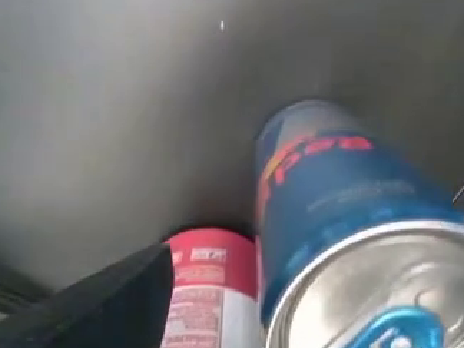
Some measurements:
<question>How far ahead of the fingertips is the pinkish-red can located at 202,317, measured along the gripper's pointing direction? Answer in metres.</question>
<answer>0.025 metres or so.</answer>
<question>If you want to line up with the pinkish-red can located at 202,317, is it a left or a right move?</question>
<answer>Left!</answer>
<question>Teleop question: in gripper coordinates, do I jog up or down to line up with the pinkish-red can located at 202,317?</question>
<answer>It's down in the gripper's frame.</answer>
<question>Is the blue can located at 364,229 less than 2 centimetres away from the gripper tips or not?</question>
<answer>nope</answer>
